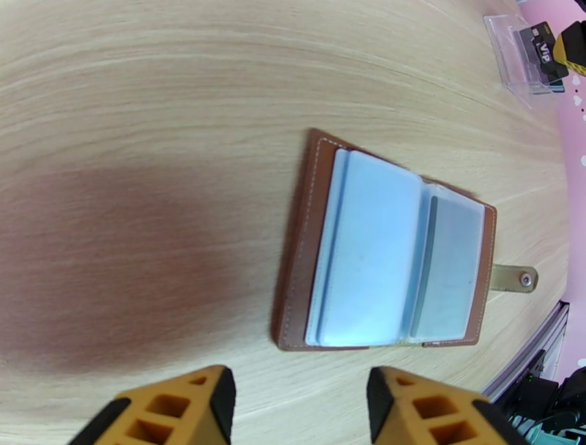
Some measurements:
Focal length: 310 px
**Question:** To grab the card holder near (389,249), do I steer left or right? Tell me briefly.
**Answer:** I'd say right.

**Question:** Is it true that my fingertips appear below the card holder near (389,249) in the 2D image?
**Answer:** Yes.

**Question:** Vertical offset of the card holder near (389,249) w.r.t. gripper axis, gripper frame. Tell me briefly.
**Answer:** Shift 0.5 centimetres up to line up.

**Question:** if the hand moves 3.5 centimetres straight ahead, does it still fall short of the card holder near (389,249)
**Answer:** Yes.

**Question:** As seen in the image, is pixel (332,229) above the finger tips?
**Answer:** Yes.

